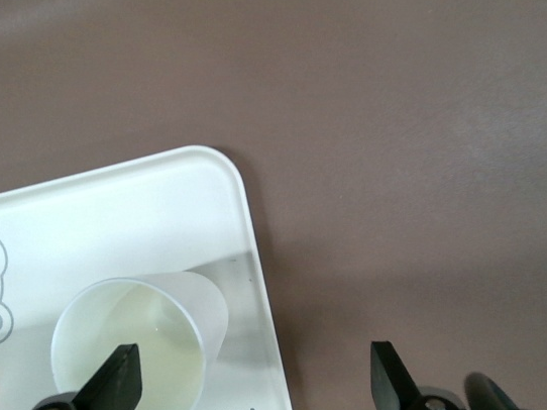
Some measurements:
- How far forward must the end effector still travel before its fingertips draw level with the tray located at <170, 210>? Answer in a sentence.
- The gripper's remaining advance to be level with the tray located at <170, 210> is 10.5 cm.
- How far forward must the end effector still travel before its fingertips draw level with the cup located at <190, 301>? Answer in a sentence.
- The gripper's remaining advance to be level with the cup located at <190, 301> is 3.3 cm.
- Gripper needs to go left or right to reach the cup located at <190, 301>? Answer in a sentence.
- Relative to the end effector, the cup located at <190, 301> falls on the left.
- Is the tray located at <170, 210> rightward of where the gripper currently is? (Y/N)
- N.
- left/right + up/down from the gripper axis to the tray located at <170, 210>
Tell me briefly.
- Move 6.3 cm to the left and 4.5 cm up.
